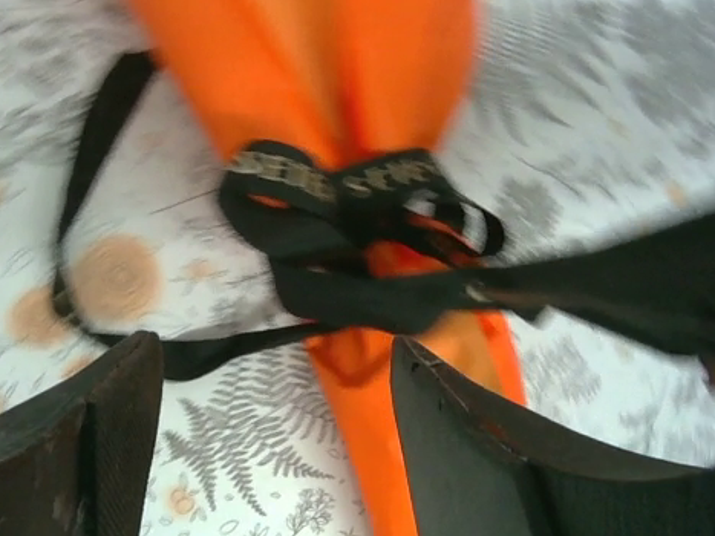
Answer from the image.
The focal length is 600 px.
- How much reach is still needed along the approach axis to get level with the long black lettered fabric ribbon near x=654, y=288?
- 3.2 centimetres
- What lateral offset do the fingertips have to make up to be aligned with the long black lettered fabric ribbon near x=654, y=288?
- right 11.6 centimetres
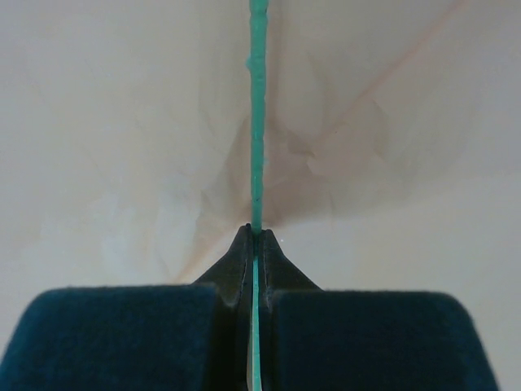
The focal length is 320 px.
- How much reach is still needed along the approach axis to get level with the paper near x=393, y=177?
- 1.1 centimetres
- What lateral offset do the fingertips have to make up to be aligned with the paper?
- right 5.7 centimetres
